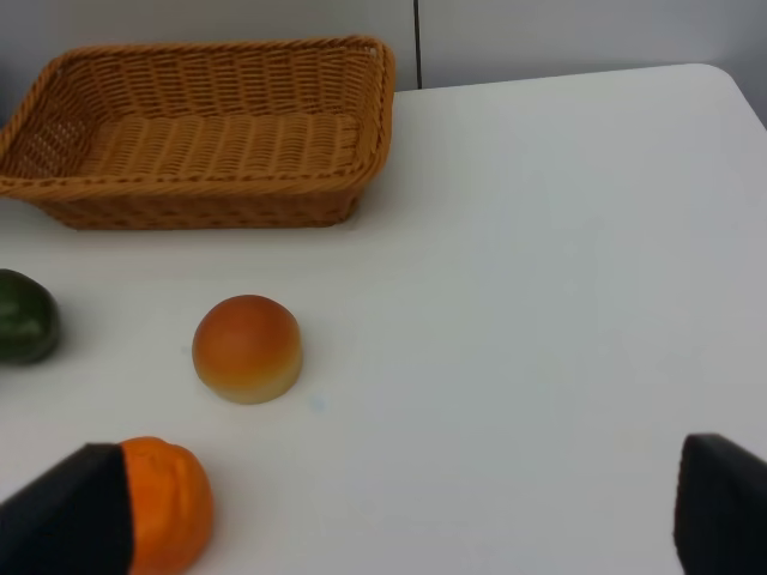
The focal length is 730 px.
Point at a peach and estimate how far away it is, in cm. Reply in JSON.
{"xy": [247, 346], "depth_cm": 41.9}
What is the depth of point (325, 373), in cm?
46.1
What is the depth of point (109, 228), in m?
0.563
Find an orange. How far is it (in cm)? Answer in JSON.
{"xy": [167, 503], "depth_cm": 34.5}
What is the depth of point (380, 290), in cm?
50.4
